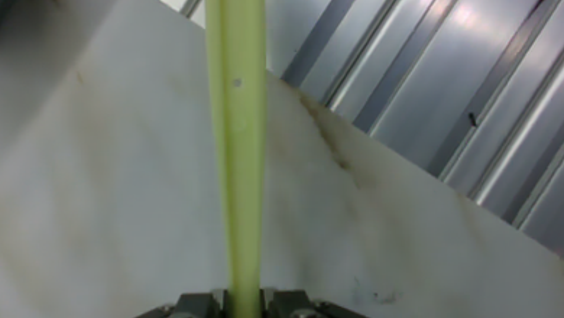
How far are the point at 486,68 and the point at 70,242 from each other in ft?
0.696

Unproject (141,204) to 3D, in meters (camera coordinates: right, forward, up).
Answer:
(-0.067, 0.309, -0.022)

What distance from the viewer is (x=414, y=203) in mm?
308

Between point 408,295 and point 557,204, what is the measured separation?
0.263ft

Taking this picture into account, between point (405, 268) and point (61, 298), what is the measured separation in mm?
162

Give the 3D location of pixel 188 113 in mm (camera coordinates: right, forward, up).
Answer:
(-44, 308, 22)

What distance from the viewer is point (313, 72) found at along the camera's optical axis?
309 millimetres

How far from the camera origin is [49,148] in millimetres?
309

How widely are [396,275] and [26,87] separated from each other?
197 millimetres

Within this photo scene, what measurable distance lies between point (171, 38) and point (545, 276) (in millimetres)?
205

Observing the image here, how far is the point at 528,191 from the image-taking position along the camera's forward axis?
308 millimetres

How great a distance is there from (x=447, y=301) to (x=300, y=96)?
0.116m

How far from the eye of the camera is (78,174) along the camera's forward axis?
1.014ft

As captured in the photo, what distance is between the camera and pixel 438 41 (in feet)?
1.009

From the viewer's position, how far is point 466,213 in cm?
30.8

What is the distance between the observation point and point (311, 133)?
308 mm

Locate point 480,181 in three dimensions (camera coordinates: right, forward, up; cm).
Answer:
(9.2, 30.9, -1.0)

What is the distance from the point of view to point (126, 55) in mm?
308
